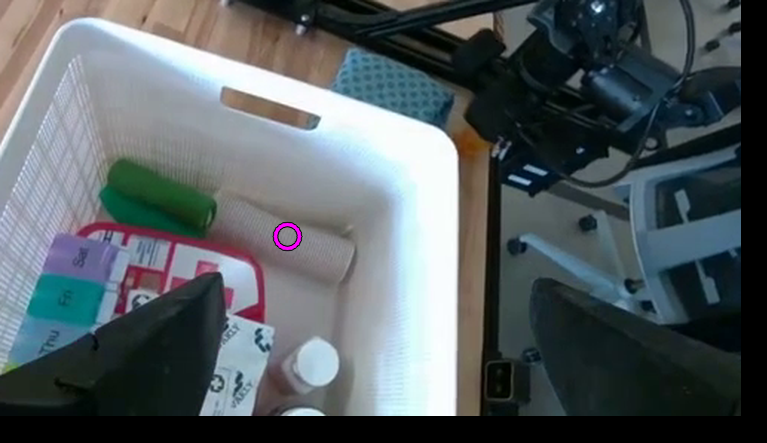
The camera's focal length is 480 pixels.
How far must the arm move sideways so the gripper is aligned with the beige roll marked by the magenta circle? 2.7 inches to the left
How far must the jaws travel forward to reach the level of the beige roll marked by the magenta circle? roughly 14.3 inches
